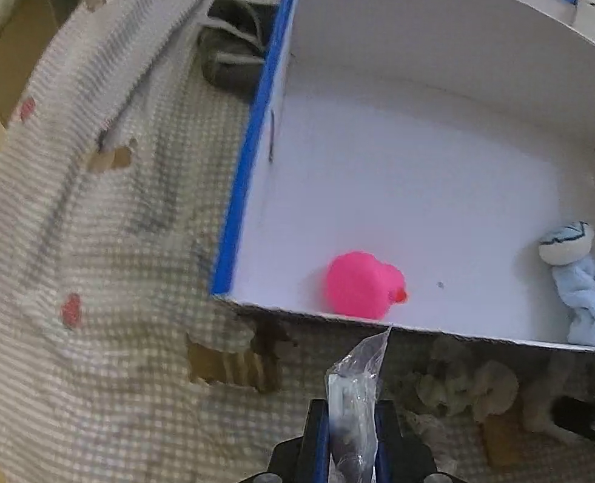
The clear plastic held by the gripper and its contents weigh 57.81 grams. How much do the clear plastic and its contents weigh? The clear plastic and its contents weigh 57.81 grams.
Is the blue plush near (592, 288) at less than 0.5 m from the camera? yes
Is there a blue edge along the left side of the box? Yes, the left side of the box has a blue edge.
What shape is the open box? Rectangular, with straight sides
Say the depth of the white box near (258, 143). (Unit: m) 0.151
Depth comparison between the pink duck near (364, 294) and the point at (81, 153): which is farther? point at (81, 153)
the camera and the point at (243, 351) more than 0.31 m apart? no
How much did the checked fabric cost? I can't tell the price of the fabric from a photo.
